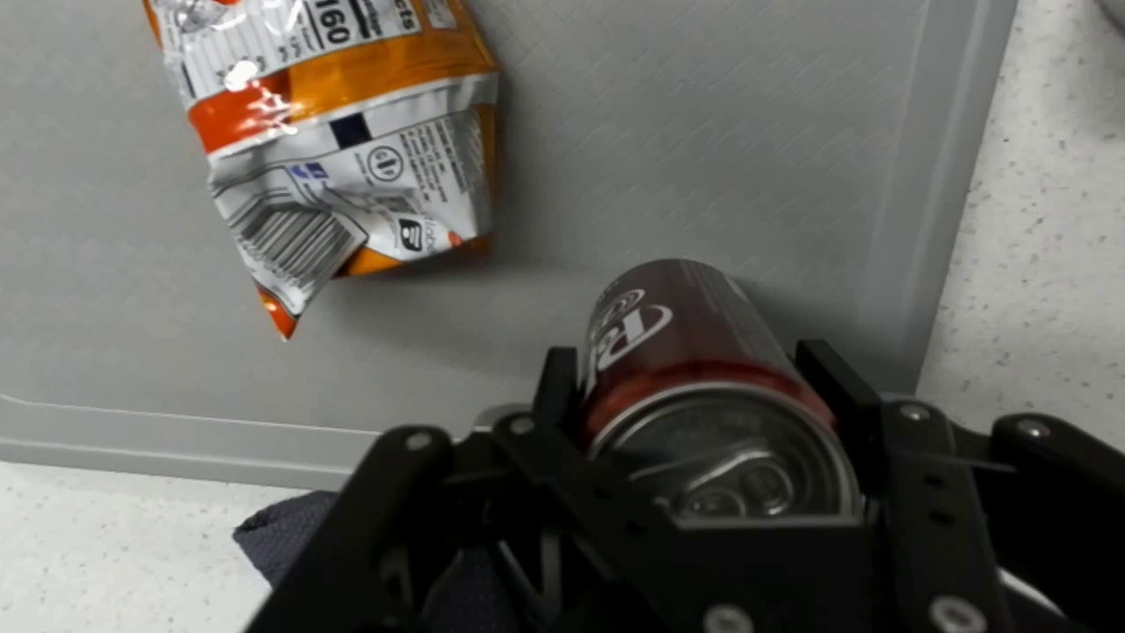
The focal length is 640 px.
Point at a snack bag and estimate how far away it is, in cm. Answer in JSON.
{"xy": [337, 89], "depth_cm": 16.7}
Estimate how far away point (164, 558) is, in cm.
30.4
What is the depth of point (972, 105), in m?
0.202
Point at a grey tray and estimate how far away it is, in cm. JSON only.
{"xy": [743, 133], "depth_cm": 22.3}
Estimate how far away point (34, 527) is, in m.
0.303
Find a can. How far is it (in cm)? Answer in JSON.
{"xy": [705, 414], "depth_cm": 12.6}
